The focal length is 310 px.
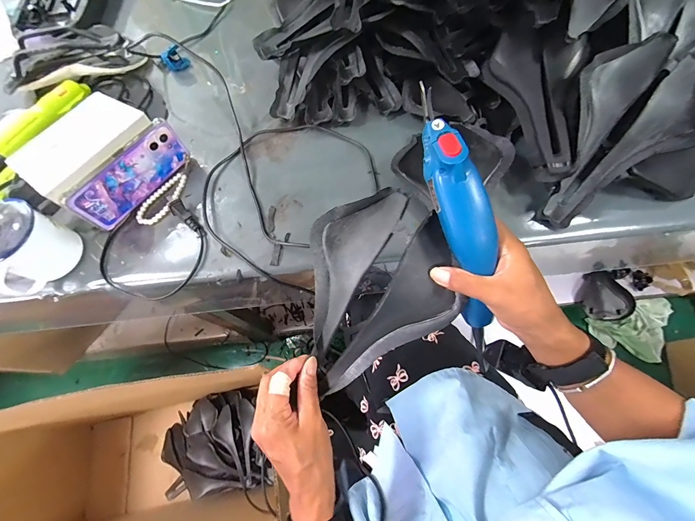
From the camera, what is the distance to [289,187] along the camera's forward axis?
0.469 metres

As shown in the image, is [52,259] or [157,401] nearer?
[52,259]

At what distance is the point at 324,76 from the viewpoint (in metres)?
0.506

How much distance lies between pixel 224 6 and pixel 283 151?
0.390 meters

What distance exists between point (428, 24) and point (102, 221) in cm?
54.2

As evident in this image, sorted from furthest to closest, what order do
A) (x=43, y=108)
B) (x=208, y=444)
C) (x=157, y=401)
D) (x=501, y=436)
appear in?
1. (x=157, y=401)
2. (x=208, y=444)
3. (x=43, y=108)
4. (x=501, y=436)

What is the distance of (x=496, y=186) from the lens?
0.430 m

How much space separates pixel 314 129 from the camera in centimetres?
50.4

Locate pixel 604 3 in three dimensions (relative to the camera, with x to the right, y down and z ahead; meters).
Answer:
(0.302, -0.301, 0.366)

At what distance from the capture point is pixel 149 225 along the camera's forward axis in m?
0.456

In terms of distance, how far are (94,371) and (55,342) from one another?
1.088ft

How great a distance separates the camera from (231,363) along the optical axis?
1.184 metres

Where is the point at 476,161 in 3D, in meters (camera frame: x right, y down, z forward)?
(0.174, -0.134, 0.421)

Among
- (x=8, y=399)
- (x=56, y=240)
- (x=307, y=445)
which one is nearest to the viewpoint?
(x=307, y=445)

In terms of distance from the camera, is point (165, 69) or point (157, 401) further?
point (157, 401)

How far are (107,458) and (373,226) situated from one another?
4.260 ft

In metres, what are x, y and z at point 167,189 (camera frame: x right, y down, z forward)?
(-0.278, -0.110, 0.482)

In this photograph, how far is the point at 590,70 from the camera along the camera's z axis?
0.382 m

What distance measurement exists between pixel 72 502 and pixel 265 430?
1208 mm

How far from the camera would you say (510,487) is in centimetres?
33.0

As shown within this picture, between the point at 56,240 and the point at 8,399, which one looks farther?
the point at 8,399

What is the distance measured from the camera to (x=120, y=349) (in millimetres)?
1096

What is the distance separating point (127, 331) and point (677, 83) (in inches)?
54.86
